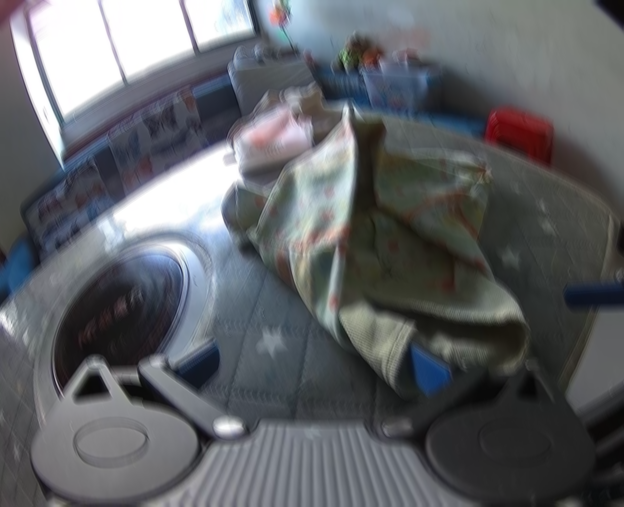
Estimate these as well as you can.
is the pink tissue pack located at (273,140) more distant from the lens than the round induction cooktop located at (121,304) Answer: Yes
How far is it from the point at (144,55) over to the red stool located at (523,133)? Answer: 285.2 cm
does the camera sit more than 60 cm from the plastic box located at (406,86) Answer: Yes
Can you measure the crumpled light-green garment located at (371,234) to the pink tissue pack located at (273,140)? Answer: 25.7 cm
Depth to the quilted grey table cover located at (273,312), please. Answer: 24.2 cm
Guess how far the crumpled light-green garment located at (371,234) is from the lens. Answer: 25.0 cm
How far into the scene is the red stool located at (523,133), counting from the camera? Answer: 86.6 cm
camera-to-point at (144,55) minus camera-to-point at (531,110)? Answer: 71.4 cm
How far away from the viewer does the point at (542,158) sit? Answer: 88.2 cm
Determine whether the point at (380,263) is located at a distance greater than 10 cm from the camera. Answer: Yes
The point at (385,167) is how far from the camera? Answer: 30.4 cm
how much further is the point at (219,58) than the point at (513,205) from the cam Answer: 170.1 cm
